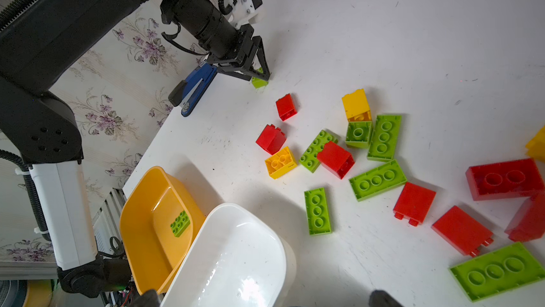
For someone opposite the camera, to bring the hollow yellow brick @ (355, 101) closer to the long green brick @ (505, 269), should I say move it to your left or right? Left
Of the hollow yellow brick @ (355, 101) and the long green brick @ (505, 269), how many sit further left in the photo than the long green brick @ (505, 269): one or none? One
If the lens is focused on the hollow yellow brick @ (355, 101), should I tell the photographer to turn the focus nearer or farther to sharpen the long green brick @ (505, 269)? Nearer
